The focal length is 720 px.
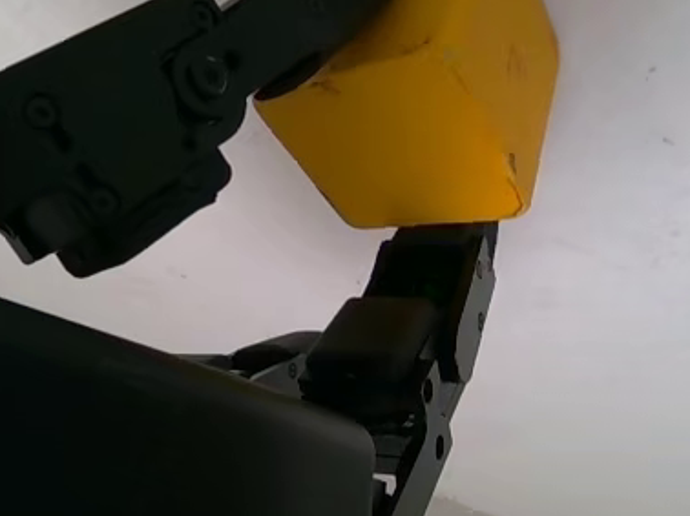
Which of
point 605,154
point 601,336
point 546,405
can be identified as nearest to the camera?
point 605,154

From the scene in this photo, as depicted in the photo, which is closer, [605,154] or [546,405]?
[605,154]

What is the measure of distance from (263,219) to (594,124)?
14.2 cm

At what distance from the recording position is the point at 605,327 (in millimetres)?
292

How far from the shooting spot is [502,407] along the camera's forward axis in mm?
410

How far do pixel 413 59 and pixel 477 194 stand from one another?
1.42 inches

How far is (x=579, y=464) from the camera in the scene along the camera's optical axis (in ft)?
1.482

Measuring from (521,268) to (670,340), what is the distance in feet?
0.220

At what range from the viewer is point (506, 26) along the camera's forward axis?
0.145 metres

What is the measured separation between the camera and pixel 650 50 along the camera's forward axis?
170mm

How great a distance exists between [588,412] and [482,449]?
13.7 cm

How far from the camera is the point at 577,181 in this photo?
22.0 cm

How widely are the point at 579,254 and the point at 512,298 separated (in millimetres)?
49

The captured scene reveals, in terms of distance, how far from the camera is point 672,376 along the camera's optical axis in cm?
30.9

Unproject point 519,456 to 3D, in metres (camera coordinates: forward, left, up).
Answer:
(0.484, -0.116, -0.132)

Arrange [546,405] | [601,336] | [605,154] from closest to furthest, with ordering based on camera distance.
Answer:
[605,154] < [601,336] < [546,405]

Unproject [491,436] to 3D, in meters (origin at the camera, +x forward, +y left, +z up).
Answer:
(0.462, -0.093, -0.114)

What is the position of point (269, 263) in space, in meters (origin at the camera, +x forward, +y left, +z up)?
(0.330, 0.035, -0.002)

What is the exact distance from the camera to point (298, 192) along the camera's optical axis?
267mm

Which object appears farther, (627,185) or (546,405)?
(546,405)

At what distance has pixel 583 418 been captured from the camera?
1.261ft

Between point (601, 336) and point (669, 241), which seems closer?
point (669, 241)

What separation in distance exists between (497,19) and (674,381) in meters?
0.230
